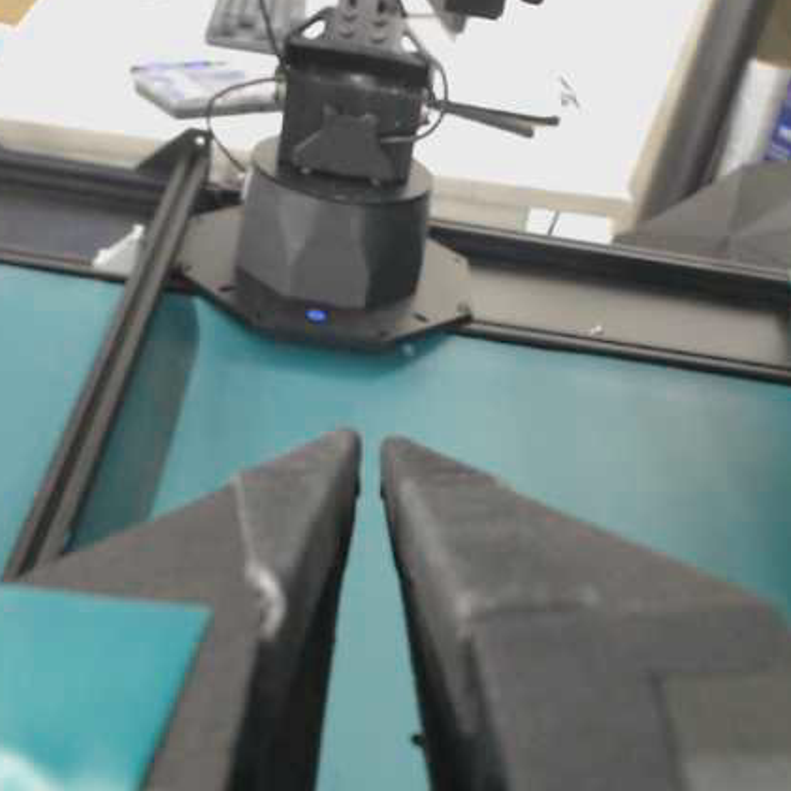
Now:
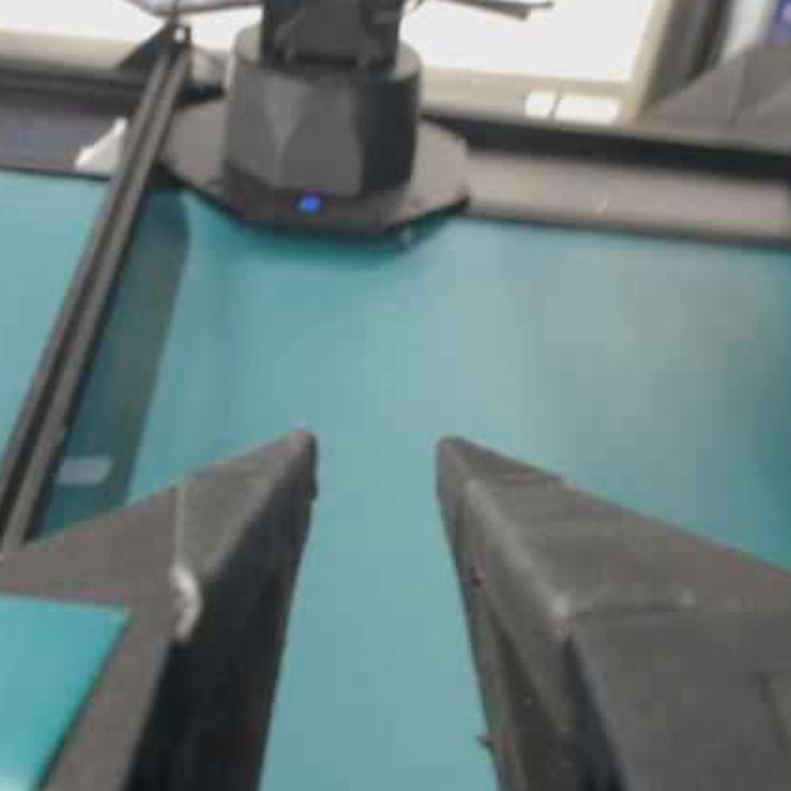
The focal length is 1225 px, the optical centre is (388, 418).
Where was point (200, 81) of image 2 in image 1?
[217, 185]
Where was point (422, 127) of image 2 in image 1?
[428, 244]
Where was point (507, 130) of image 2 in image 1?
[508, 248]
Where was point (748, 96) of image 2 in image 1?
[744, 213]
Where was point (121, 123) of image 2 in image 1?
[139, 226]
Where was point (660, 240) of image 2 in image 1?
[653, 365]
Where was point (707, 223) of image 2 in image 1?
[699, 350]
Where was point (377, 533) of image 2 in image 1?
[368, 648]
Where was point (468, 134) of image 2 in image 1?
[470, 253]
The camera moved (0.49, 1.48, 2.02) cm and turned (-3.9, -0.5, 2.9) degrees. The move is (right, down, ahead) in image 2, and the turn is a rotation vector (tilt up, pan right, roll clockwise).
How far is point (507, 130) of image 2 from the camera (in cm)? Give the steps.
Match in image 1: (508, 248)
Lens distortion: small
With the camera's turn undone = (508, 248) rotated by (3.9, 0.5, -2.9) degrees = (509, 156)
Parallax in y = 156 − 130 = 26 px
Pixels from centre = 156 − 418 = -262 px
Depth = (focal length × move down − pixels from centre × move ahead) ÷ parallax = (1225 × 1.48 − (-262) × 2.02) ÷ 26 = (1813 − (-529.24)) ÷ 26 = 2342.24 ÷ 26 = 90.1 cm
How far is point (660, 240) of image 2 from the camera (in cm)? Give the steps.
Match in image 1: (653, 365)
Lens distortion: small
With the camera's turn undone = (653, 365) rotated by (3.9, 0.5, -2.9) degrees = (661, 267)
Parallax in y = 267 − 240 = 27 px
Pixels from centre = 267 − 418 = -151 px
Depth = (focal length × move down − pixels from centre × move ahead) ÷ parallax = (1225 × 1.48 − (-151) × 2.02) ÷ 27 = (1813 − (-305.02)) ÷ 27 = 2118.02 ÷ 27 = 78.4 cm
